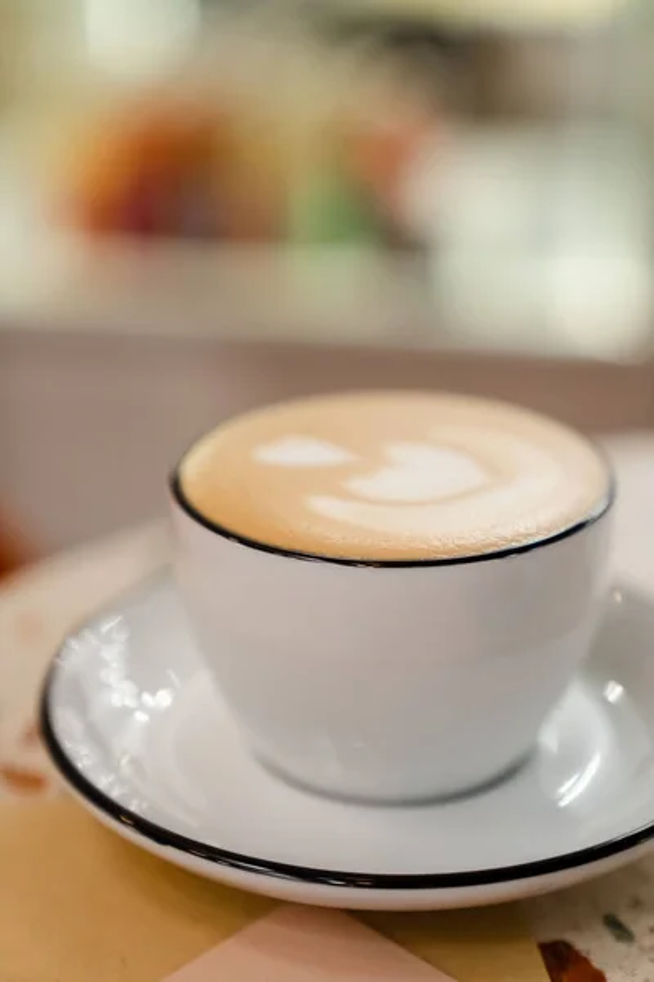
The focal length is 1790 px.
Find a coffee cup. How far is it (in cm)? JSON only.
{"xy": [391, 583], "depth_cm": 36.4}
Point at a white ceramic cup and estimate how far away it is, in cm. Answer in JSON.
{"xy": [391, 655], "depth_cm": 37.1}
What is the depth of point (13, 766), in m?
0.427
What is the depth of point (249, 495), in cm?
39.7
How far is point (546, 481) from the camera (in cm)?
40.4
